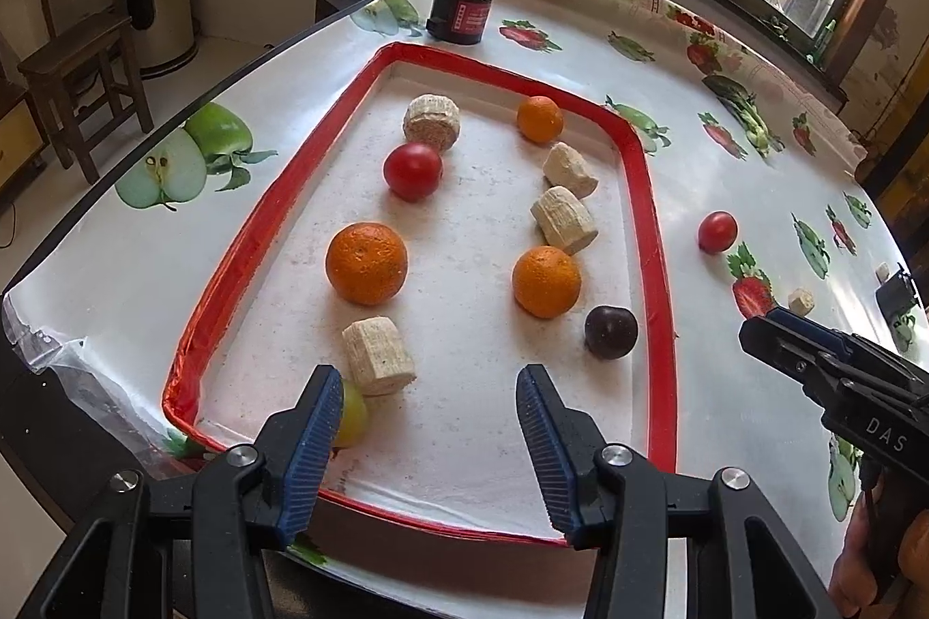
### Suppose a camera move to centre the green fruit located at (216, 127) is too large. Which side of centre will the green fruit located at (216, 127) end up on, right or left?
right

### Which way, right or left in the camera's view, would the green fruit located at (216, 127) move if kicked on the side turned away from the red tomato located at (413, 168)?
right

